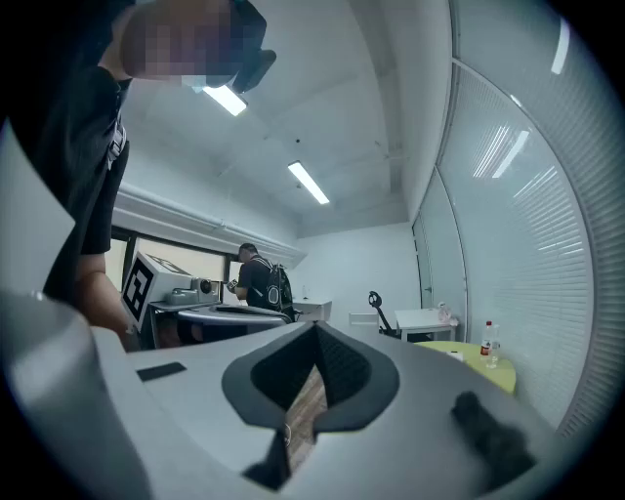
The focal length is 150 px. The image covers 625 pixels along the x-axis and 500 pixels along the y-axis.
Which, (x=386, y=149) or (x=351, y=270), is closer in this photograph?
(x=386, y=149)

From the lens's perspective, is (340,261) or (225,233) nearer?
(225,233)

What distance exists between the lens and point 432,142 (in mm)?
1127

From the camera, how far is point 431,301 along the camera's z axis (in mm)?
1982

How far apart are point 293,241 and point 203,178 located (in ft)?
9.129

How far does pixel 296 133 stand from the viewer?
203.9 centimetres

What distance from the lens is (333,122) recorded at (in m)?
1.879

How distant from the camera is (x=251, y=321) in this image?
0.383 feet

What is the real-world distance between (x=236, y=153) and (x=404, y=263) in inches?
160.97

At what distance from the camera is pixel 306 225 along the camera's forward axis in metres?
4.452

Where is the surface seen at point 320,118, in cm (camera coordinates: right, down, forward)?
(8.3, -197.6, 180.9)

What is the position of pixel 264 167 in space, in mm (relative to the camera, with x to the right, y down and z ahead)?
(-1007, -1595, 2599)

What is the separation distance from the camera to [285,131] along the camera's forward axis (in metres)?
1.977

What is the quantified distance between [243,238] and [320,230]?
224.0cm

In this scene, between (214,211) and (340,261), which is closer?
(214,211)

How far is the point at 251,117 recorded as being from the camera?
63.49 inches

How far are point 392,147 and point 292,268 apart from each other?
12.713 feet
